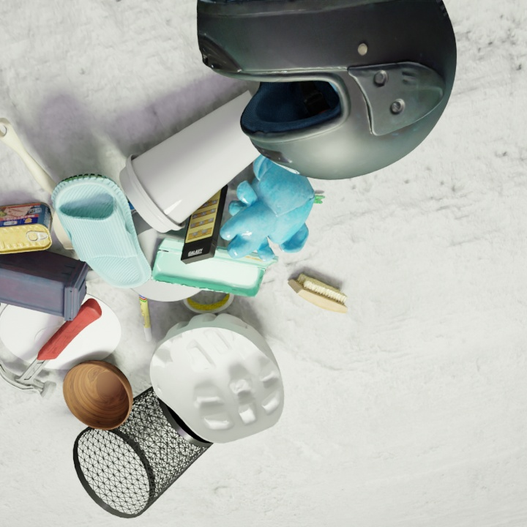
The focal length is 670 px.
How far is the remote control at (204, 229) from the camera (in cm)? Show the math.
Edge pixels: (224, 186), (208, 258)
Actual size across the line of sight ≈ 11.2 cm
Size in the image = √((224 - 208)² + (258 - 186)²) = 74 px
Distance from the camera = focal length · actual size / size in the image = 670 · 11.2 / 74 = 101.4 cm
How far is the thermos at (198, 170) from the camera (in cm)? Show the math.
Edge pixels: (119, 176), (249, 100)
Actual size across the line of sight ≈ 21.9 cm
Size in the image = √((249 - 119)² + (176 - 100)²) = 151 px
Distance from the camera = focal length · actual size / size in the image = 670 · 21.9 / 151 = 97.2 cm
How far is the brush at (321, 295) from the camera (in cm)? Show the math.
Edge pixels: (288, 280), (347, 308)
Actual size across the line of sight ≈ 12.0 cm
Size in the image = √((347 - 288)² + (308 - 280)²) = 65 px
Distance from the camera = focal length · actual size / size in the image = 670 · 12.0 / 65 = 123.7 cm
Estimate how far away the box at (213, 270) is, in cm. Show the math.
Edge pixels: (155, 255), (262, 279)
Actual size across the line of sight ≈ 18.0 cm
Size in the image = √((262 - 155)² + (279 - 255)²) = 110 px
Distance from the camera = focal length · actual size / size in the image = 670 · 18.0 / 110 = 109.6 cm
